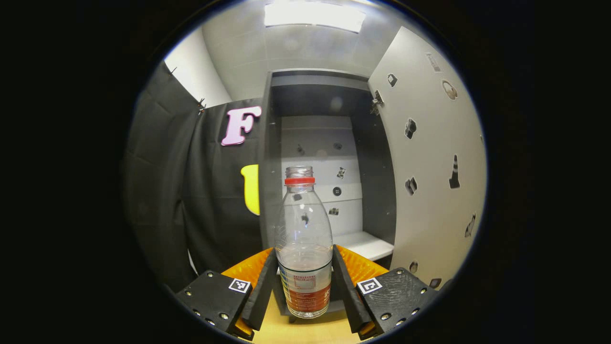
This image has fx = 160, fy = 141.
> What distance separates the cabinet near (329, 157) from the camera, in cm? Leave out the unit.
63.0
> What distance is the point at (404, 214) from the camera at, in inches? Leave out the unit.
12.8
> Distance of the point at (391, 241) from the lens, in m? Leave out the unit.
0.363
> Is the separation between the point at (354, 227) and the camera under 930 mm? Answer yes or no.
yes
